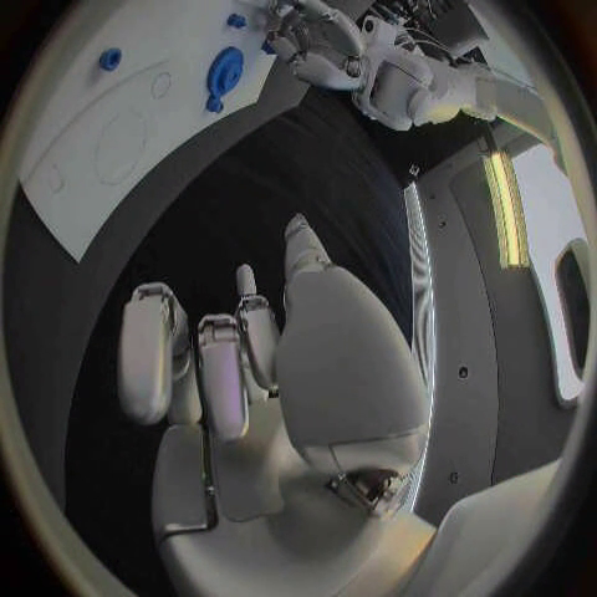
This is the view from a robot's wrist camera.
[request] How far does the surface at 171,144 lie from the point of view of this shot?
[reply] Looks like 15.0 cm.
